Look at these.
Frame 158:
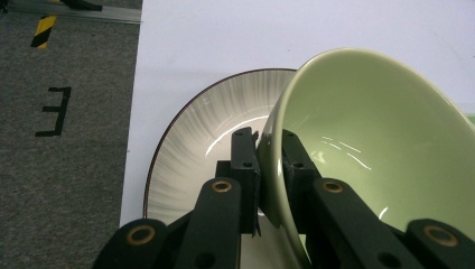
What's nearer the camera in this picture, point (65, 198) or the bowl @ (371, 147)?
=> The bowl @ (371, 147).
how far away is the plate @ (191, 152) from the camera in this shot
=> 14.4 cm.
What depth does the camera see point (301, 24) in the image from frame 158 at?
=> 25.3 cm.
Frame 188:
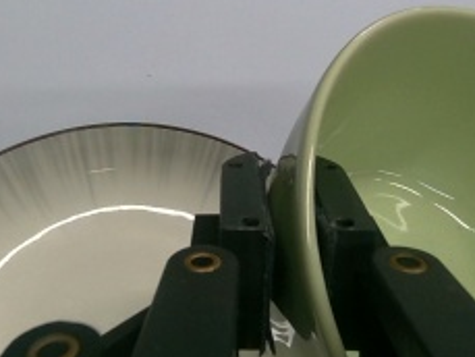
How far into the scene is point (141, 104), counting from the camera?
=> 23.0 cm.
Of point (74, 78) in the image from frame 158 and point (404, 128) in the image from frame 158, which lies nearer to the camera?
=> Point (404, 128) in the image from frame 158.
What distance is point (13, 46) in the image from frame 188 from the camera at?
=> 22.7 cm.
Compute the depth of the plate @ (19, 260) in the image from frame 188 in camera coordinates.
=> 16.8 cm.
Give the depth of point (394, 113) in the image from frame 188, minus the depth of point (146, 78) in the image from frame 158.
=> -5.6 cm.
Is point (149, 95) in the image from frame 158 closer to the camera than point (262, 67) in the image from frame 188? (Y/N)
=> Y.
